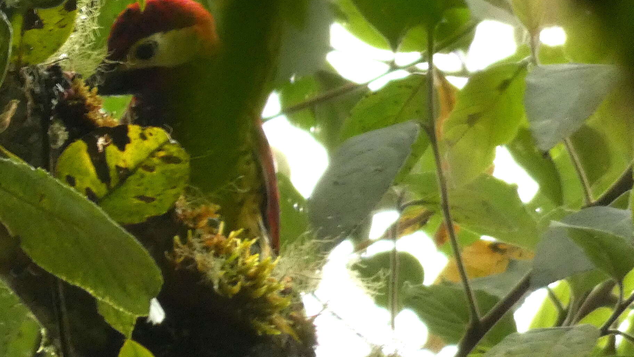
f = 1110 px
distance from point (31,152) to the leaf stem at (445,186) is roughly 214 millimeters
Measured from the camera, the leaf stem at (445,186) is 569 millimeters away.
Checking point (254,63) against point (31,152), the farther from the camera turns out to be point (31,152).
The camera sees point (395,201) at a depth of 691 millimeters.
